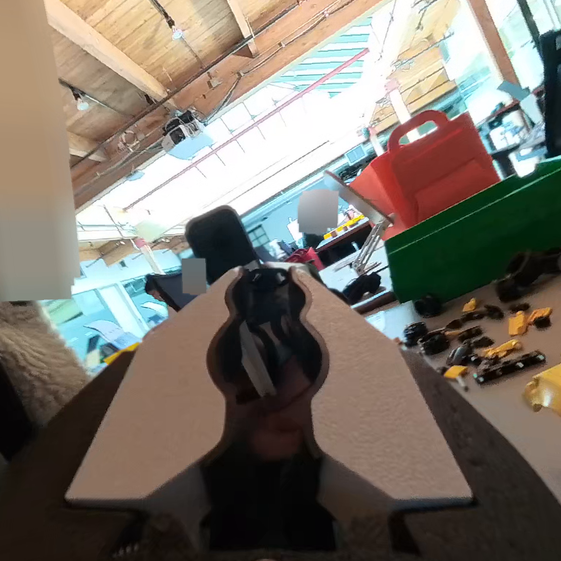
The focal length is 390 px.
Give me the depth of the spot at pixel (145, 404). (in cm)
It's 7.8cm away.
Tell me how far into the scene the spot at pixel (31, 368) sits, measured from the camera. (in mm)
About 278mm.
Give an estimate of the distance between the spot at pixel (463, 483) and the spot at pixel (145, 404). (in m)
About 0.061m apart.
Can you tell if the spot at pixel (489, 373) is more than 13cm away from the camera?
yep
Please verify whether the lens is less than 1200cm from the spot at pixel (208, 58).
yep
